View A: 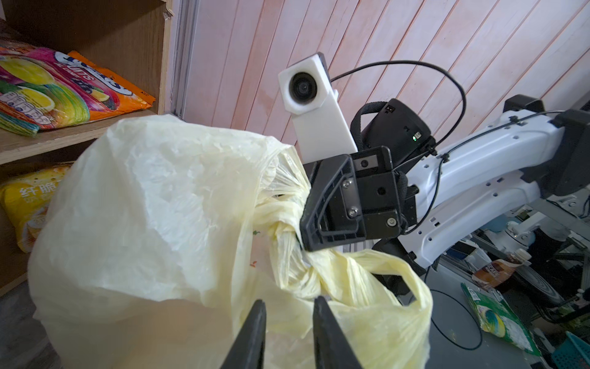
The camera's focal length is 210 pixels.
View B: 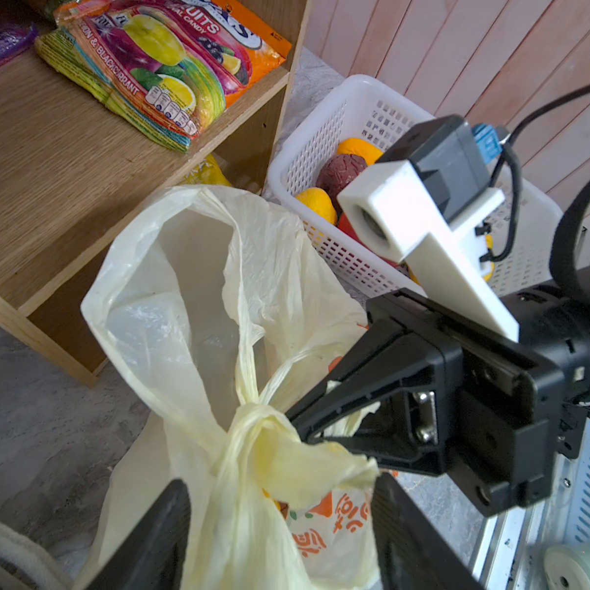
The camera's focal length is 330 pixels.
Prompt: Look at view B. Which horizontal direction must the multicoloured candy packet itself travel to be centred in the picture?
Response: Right.

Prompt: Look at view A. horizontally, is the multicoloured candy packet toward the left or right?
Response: Left.

